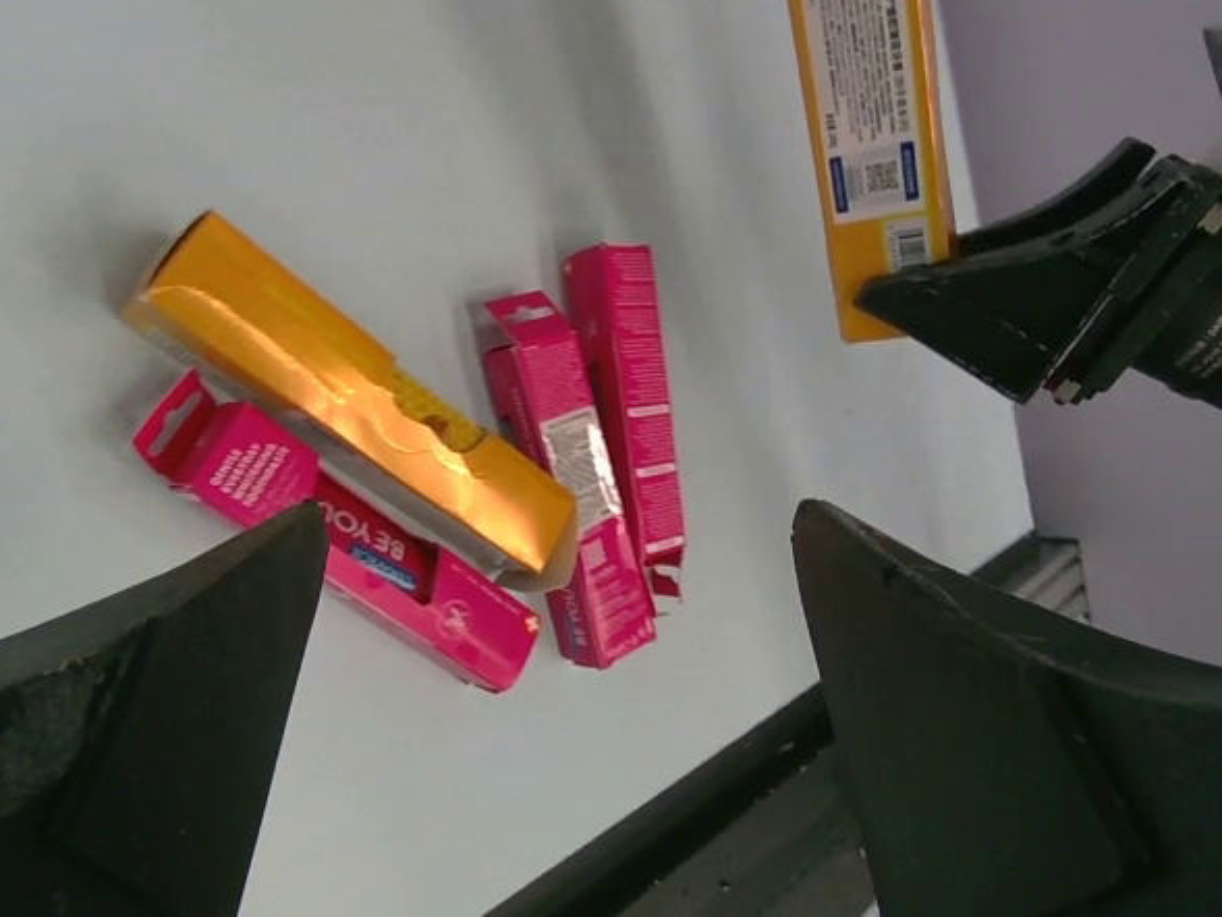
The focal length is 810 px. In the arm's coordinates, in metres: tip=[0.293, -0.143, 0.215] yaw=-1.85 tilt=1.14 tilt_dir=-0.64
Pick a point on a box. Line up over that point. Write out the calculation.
Box: pixel (229, 455)
Going straight down, the gripper lands at: (238, 531)
Offset right in the picture ≈ -0.014 m
Offset up in the picture ≈ 0.026 m
Picture right, in the arm's axes = (cos(yaw), sin(yaw)) = (cos(-1.85), sin(-1.85)) = (-0.276, -0.961)
Picture up, in the arm's axes = (-sin(yaw), cos(yaw)) = (0.961, -0.276)
Move = offset right · picture right + offset up · picture up = -0.014 · (-0.276, -0.961) + 0.026 · (0.961, -0.276) = (0.029, 0.006) m
Goal = tip + move = (0.293, -0.143) + (0.029, 0.006) = (0.322, -0.137) m
Length of the move = √(0.029² + 0.006²) = 0.030 m
Lined up before moving (within 0.02 m)? 0.030 ≥ 0.02, so no
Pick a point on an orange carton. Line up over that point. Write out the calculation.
Orange carton: pixel (214, 303)
Going straight down, the gripper lands at: (238, 531)
Offset right in the picture ≈ -0.025 m
Offset up in the picture ≈ 0.074 m
Picture right, in the arm's axes = (cos(yaw), sin(yaw)) = (cos(-1.85), sin(-1.85)) = (-0.276, -0.961)
Picture up, in the arm's axes = (-sin(yaw), cos(yaw)) = (0.961, -0.276)
Move = offset right · picture right + offset up · picture up = -0.025 · (-0.276, -0.961) + 0.074 · (0.961, -0.276) = (0.078, 0.004) m
Goal = tip + move = (0.293, -0.143) + (0.078, 0.004) = (0.371, -0.139) m
Length of the move = √(0.078² + 0.004²) = 0.078 m
Lined up before moving (within 0.02 m)? 0.078 ≥ 0.02, so no
